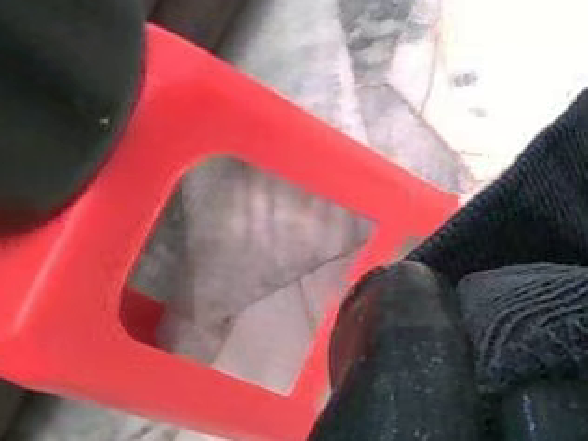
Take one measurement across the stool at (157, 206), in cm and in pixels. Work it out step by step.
True size ≈ 26.7 cm
Endpoints: (50, 391), (236, 71)
Size in pixels = √((236 − 50)² + (391 − 71)²) = 370 px
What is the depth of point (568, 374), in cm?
6.4
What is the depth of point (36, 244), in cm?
49.3
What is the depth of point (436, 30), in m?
0.911
